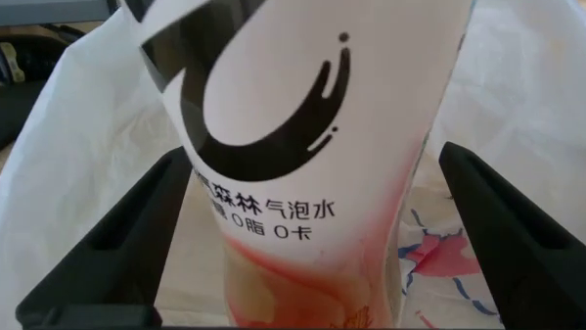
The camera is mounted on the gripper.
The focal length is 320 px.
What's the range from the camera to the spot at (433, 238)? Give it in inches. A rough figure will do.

7 in

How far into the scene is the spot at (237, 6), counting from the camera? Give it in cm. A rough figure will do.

4 cm

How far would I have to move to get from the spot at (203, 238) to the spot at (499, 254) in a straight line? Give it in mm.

136 mm

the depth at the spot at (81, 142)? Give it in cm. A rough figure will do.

11 cm

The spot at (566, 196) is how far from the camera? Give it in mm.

140 mm

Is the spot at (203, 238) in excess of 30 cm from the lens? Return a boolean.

False

